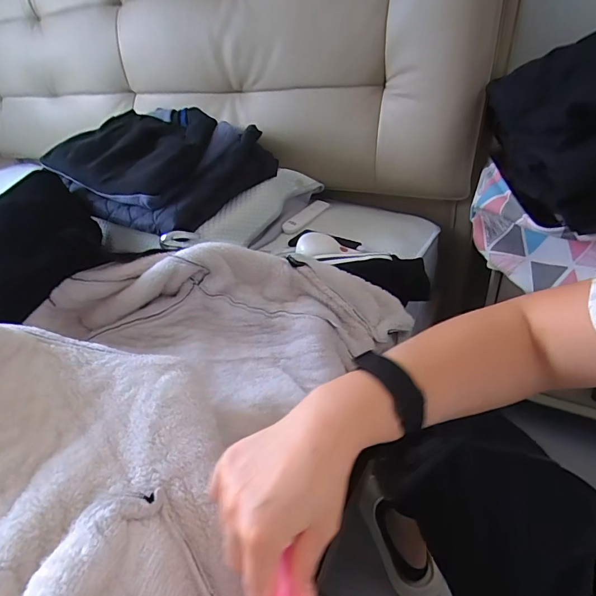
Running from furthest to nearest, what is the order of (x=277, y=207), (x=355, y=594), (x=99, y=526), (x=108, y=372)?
(x=277, y=207) → (x=355, y=594) → (x=108, y=372) → (x=99, y=526)

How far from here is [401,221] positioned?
0.942 m

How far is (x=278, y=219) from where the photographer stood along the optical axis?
35.80 inches

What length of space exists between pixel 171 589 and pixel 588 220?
2.241 ft

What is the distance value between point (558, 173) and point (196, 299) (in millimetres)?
544

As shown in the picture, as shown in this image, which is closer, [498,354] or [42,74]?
[498,354]

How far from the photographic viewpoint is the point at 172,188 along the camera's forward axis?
0.790 meters

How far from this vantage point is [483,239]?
761 mm

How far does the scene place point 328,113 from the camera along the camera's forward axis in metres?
1.001

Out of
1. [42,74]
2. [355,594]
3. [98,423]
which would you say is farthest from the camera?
[42,74]

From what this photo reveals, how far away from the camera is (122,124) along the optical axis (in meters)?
1.063

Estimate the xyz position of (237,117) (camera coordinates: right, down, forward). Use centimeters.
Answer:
(-16.9, -50.9, 112.2)

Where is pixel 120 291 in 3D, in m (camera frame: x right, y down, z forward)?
(-0.277, -0.011, 0.623)

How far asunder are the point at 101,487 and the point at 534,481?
1.433 feet

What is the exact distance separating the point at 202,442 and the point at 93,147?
2.890 ft

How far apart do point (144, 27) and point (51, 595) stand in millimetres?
1202

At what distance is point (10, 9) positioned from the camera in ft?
4.355

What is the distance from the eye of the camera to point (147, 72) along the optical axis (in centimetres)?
113.6

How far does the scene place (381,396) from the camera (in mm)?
289

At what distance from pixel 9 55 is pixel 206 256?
151.7 centimetres

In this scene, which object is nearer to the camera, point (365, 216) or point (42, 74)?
point (365, 216)

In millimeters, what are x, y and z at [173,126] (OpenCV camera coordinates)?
(-326, -449, 1044)

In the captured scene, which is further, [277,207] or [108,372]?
[277,207]
